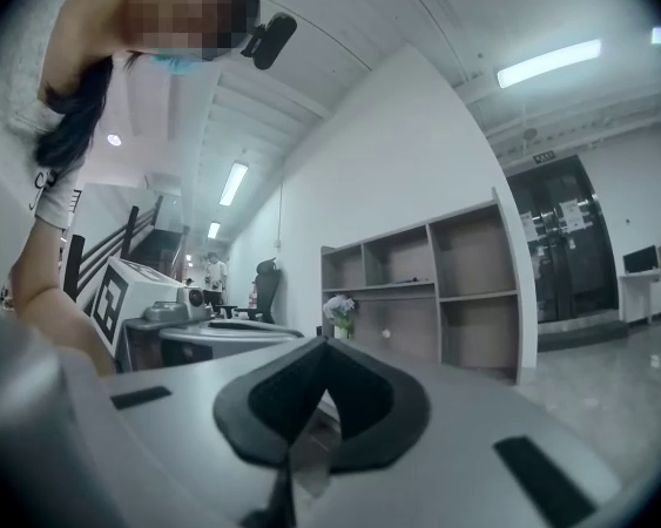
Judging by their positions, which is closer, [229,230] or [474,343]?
[474,343]

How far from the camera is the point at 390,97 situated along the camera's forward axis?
2.970ft

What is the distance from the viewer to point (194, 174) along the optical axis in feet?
6.800

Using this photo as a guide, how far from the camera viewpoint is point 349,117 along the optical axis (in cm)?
122.9

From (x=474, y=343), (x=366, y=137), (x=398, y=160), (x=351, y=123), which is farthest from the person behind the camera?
(x=351, y=123)

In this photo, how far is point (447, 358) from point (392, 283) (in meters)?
0.411

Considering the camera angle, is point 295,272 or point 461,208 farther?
point 295,272

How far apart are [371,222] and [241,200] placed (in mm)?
2992

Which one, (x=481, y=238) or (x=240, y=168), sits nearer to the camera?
(x=481, y=238)

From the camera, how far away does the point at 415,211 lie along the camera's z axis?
30.70 inches

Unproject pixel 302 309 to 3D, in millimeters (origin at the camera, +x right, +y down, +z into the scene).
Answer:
(-237, 380, 1463)

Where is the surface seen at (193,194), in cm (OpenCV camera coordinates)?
(-237.3, -116.3, 248.6)

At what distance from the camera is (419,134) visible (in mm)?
752

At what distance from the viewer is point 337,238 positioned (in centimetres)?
120.5

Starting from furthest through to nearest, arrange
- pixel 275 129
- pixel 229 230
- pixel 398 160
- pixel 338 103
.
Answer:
pixel 229 230 → pixel 275 129 → pixel 338 103 → pixel 398 160

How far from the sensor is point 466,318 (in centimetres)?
55.2

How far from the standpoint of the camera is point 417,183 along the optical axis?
30.42 inches

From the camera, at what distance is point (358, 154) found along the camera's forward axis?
110.9cm

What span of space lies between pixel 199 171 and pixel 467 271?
3360mm

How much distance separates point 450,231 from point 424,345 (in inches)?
19.38

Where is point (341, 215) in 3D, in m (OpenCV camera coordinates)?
(0.072, -0.339, 1.197)

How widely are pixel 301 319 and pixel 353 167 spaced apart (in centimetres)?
126.6

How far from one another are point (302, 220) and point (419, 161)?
111.5 centimetres
